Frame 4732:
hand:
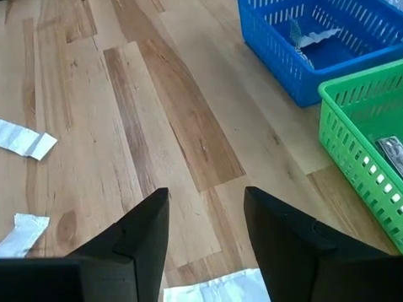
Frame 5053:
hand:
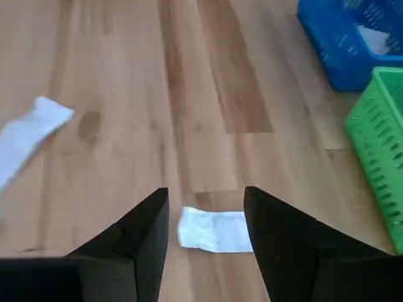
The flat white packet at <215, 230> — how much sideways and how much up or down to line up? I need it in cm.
right 1.0cm, down 6.2cm

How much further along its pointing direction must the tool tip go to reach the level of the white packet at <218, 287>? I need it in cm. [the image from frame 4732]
4.4cm

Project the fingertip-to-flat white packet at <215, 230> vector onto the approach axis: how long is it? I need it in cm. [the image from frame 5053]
6.1cm

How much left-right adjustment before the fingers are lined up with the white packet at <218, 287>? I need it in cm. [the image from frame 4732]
right 1.2cm

